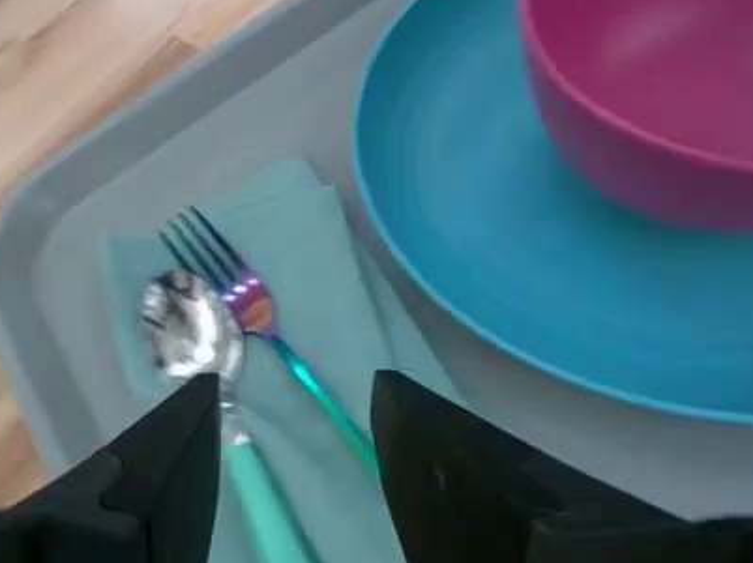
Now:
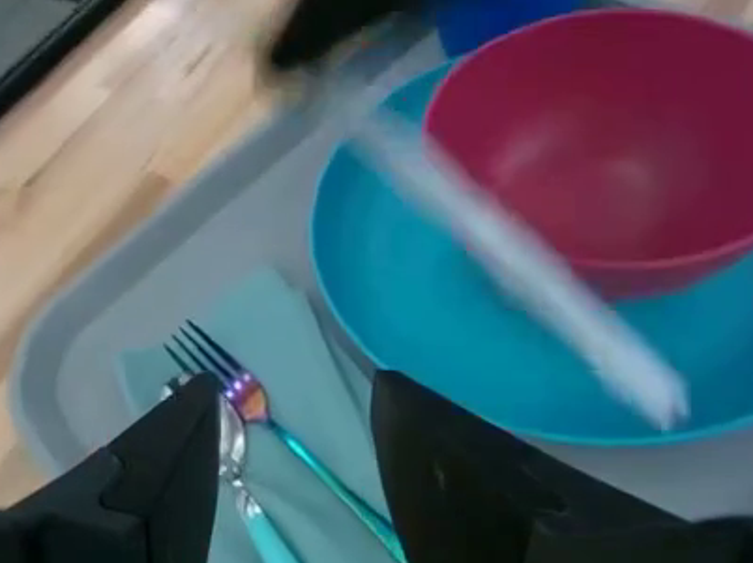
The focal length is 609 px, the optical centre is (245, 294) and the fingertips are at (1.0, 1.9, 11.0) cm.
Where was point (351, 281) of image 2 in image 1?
[395, 176]
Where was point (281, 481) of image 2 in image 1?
[280, 412]
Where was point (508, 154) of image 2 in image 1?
[624, 34]
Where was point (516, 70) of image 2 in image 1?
out of view
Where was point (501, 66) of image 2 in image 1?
out of view
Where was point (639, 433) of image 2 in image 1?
[727, 401]
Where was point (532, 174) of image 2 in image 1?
[653, 62]
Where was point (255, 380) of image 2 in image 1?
[262, 286]
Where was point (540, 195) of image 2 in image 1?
[660, 88]
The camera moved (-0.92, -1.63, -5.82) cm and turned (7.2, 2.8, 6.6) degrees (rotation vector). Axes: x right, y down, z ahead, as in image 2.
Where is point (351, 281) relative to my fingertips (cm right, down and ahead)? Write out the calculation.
Same point in image 1: (395, 176)
Lens distortion: small
Corrected for the turn = (395, 176) rotated by (-7.2, -2.8, -6.6) degrees = (352, 240)
Shift in y = 240 - 281 = -41 px
Pixels from centre = 240 - 294 = -54 px
Depth = (focal length * move down - pixels from centre * move ahead) / shift = (609 * (-1.63) - (-54) * (-5.82)) / (-41) = (-992.67 - 314.28) / (-41) = -1306.95 / (-41) = 31.9 cm
Right of the camera = (x - centre x) * depth / focal length = (351 - 245) * 31.9 / 609 = 5.6 cm
Down from the camera = (y - centre y) * depth / focal length = (281 - 294) * 31.9 / 609 = -0.7 cm
Offset = (right, down, depth) - fingertips = (5.6, -0.7, 31.9) - (1.0, 1.9, 11.0) = (4.6, -2.6, 20.9) cm
If I closed now, would that point be between the fingertips? no
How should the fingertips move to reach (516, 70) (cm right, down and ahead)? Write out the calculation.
Same point in image 1: out of view, so can't triangulate
Estimated depth ~ 30.6 cm
Right of the camera ~ 13.7 cm
Down from the camera ~ -11.4 cm
Offset = (right, down, depth) - fingertips = (13.7, -11.4, 30.6) - (1.0, 1.9, 11.0) = (12.7, -13.3, 19.6) cm
If I closed now, would that point be between the fingertips? no
